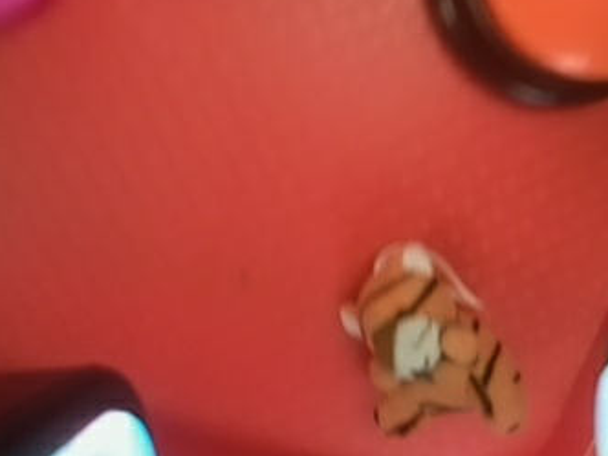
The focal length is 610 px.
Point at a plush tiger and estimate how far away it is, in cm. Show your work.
Pixel: (436, 363)
Opposite edges: (397, 246), (453, 411)
Apparent size = sqrt((453 - 397)**2 + (411 - 246)**2) = 174 px
True size ~ 5.4 cm
Depth = focal length * true size / apparent size = 610 * 5.4 / 174 = 18.9 cm
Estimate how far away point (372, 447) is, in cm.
21.7
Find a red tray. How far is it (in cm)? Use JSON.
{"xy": [147, 180], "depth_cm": 18.8}
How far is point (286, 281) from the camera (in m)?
0.200
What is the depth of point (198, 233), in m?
0.193
